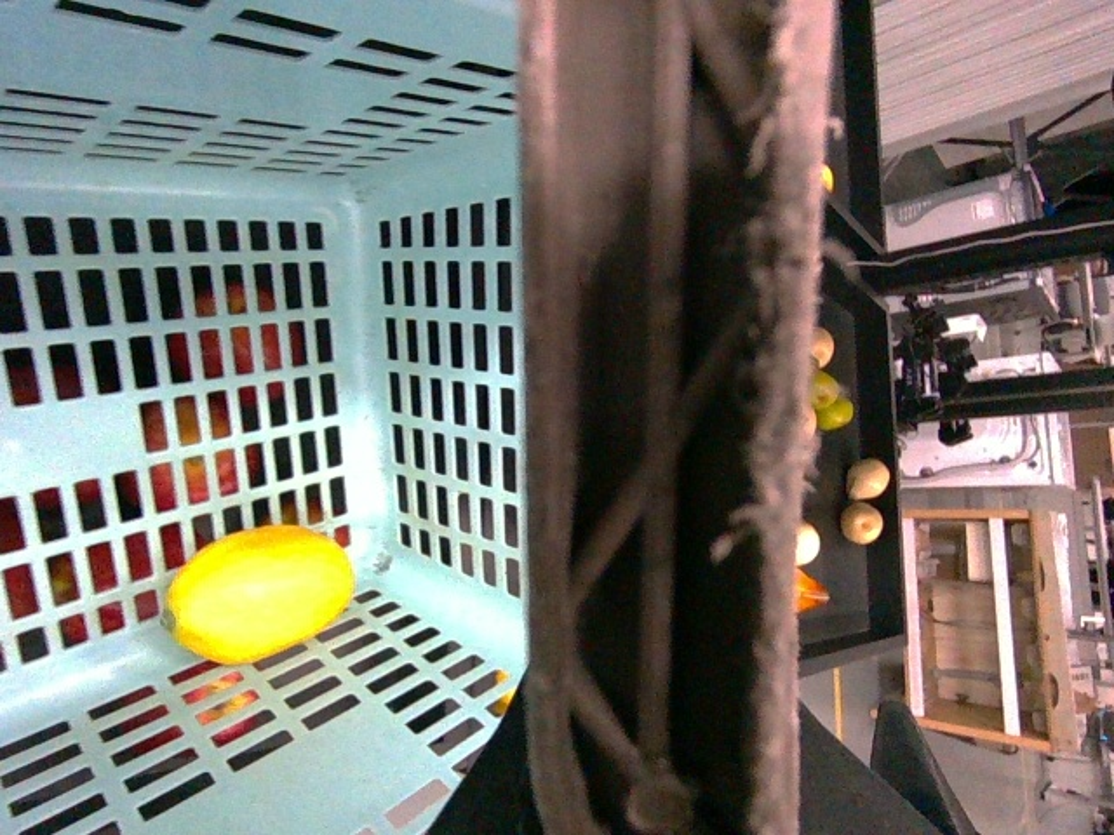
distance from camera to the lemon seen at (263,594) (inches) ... 11.7
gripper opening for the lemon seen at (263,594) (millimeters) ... 55
